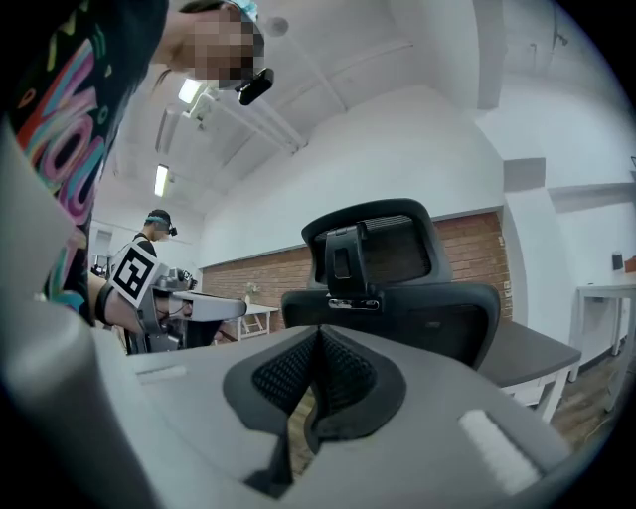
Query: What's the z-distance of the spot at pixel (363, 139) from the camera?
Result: 1.20 m.
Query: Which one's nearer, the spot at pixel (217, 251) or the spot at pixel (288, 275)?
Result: The spot at pixel (288, 275).
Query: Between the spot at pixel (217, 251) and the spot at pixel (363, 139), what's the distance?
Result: 3.03 m.
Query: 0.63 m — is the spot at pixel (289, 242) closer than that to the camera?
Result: No.
